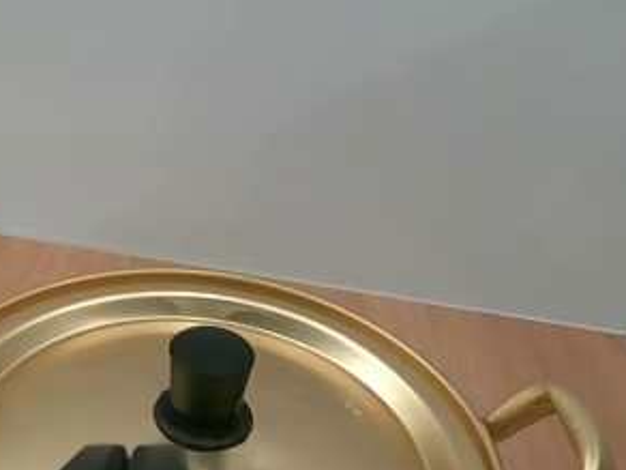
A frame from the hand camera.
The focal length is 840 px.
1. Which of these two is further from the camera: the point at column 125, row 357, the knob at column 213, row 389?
the point at column 125, row 357
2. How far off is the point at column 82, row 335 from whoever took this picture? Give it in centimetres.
26.3 centimetres
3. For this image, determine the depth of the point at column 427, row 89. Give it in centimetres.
40.1 centimetres
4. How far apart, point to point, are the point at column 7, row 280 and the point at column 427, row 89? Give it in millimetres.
219 millimetres
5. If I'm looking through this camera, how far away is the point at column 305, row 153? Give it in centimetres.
41.5 centimetres
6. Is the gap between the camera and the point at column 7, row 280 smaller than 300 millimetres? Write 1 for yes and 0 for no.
0
